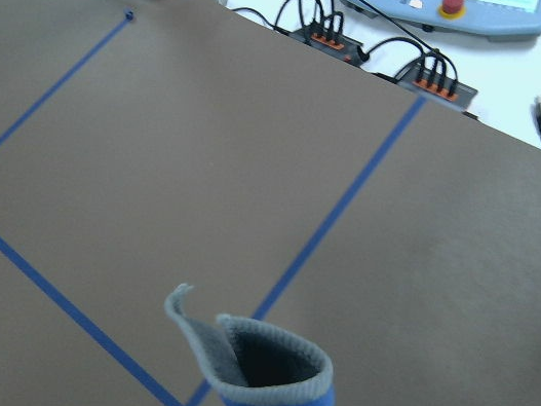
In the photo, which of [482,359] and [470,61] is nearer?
[482,359]

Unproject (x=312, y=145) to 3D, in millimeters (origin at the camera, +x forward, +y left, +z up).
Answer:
(514, -46, 62)

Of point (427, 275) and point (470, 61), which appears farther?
point (470, 61)

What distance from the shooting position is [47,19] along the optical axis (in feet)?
2.231

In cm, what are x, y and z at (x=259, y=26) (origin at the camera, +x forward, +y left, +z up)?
(60.6, 1.4, 22.6)

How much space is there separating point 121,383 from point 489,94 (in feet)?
1.811

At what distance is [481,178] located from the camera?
1.531 feet

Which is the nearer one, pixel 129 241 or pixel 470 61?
pixel 129 241

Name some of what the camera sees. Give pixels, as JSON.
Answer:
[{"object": "towel", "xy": [271, 377]}]

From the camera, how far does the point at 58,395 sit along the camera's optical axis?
433 mm

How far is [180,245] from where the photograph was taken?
1.587 ft

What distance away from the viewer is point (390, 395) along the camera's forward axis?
39.1 centimetres

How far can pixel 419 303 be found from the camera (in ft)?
1.380

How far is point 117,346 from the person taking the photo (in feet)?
1.460

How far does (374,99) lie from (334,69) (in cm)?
6.4

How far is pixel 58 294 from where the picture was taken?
18.86 inches

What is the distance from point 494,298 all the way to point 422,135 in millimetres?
180
